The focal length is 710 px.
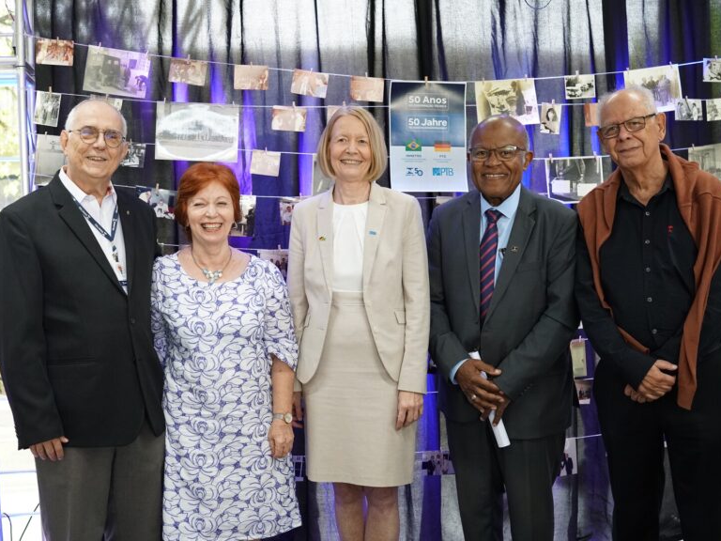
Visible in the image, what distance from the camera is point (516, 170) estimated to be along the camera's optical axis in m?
2.48

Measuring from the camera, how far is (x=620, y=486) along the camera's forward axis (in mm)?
2519

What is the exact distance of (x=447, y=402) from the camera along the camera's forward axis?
2.50m

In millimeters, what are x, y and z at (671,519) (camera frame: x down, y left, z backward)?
(1186, -1478, -3472)

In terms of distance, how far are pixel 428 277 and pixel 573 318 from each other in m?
0.50

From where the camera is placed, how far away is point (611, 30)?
330 cm

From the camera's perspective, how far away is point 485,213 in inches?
98.7

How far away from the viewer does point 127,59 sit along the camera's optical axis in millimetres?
2877

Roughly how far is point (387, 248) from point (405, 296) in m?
0.18

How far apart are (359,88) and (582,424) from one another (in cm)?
185

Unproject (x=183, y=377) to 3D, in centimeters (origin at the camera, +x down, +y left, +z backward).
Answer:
(32, 53, -212)

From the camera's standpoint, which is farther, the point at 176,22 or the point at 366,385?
the point at 176,22

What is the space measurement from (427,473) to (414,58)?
1864 mm

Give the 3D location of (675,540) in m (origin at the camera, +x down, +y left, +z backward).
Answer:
(1.28, -1.49, -3.47)

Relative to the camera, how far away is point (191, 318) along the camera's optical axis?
2.09 metres

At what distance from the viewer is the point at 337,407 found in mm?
2438

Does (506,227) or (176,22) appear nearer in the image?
(506,227)

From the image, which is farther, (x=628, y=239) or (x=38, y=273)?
(x=628, y=239)

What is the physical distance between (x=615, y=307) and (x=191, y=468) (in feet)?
4.80

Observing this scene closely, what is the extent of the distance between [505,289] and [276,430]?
0.88 metres

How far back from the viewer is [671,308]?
2338mm

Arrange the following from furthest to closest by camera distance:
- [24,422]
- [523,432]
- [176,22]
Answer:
1. [176,22]
2. [523,432]
3. [24,422]

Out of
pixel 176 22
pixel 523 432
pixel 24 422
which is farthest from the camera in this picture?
pixel 176 22
